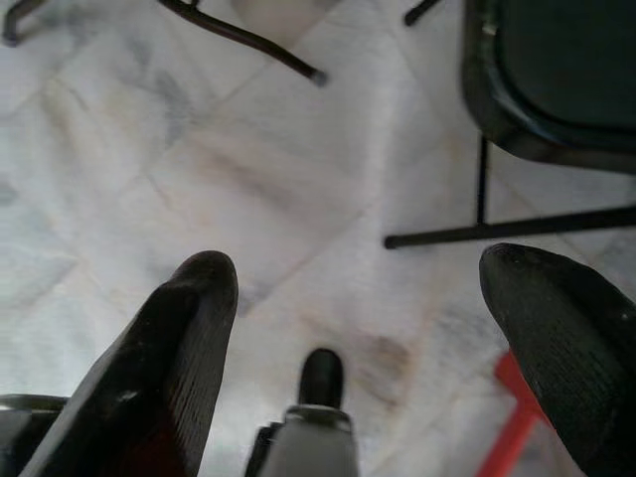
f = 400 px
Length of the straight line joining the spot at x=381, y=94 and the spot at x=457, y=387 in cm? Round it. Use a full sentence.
The real-world distance between the spot at x=381, y=94 and the spot at x=457, y=387 is approximately 51 centimetres.
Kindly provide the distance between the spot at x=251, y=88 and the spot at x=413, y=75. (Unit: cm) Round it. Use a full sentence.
The direct distance between the spot at x=251, y=88 and the spot at x=413, y=75 works out to 30 centimetres.
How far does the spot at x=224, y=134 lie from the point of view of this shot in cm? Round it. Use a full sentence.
The depth of the spot at x=224, y=134 is 72 centimetres.
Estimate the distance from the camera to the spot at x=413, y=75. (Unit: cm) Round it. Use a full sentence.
From the look of it, the spot at x=413, y=75 is 72 centimetres from the camera.
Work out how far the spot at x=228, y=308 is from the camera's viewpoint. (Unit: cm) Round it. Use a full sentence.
The z-distance from the camera to the spot at x=228, y=308 is 9 centimetres.
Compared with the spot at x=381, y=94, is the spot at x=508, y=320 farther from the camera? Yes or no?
No
